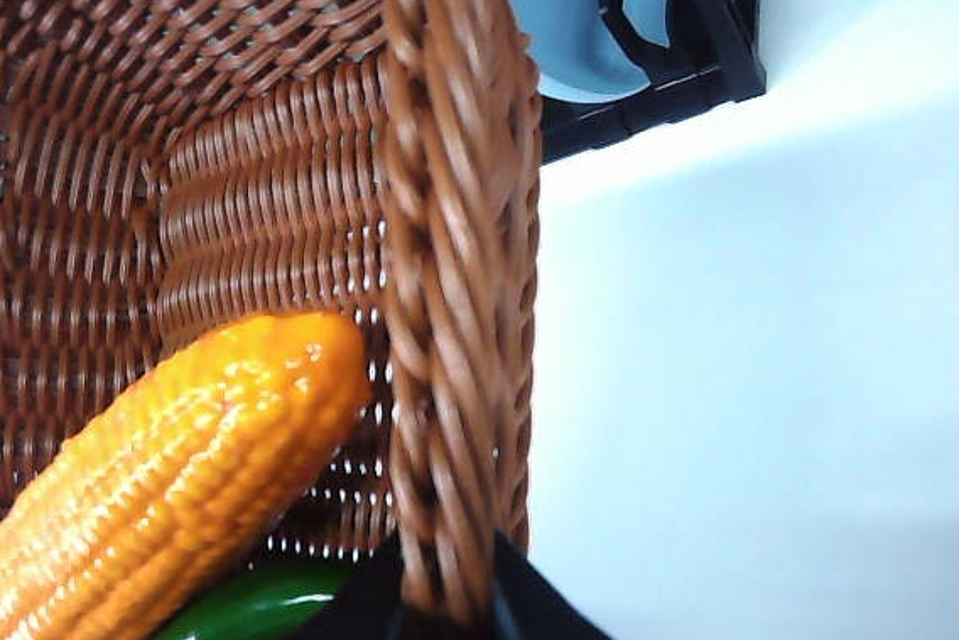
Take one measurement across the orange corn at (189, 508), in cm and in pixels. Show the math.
Actual size ≈ 4.3 cm
Edge pixels: (107, 413), (236, 562)
Size in pixels = √((236 − 107)² + (562 − 413)²) = 197 px
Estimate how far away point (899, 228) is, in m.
0.323
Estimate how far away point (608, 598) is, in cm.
33.2
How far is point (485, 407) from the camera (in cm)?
10.3
